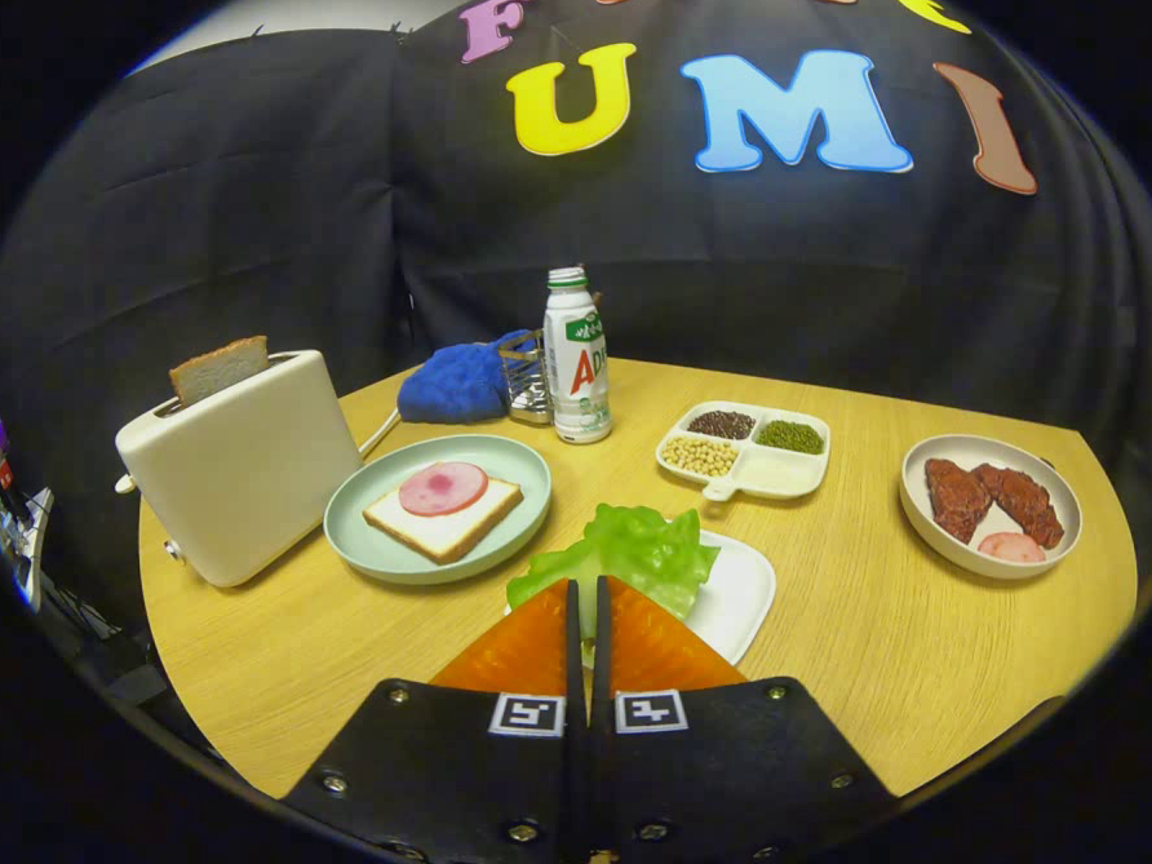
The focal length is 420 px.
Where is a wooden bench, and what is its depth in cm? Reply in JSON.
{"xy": [877, 632], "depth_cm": 19.0}
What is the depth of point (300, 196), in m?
0.741
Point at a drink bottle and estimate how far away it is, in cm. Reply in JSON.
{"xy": [575, 357], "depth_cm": 42.4}
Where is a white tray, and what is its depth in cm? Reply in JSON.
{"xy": [736, 599], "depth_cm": 23.7}
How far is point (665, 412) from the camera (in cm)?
53.6
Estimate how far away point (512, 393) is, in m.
0.548
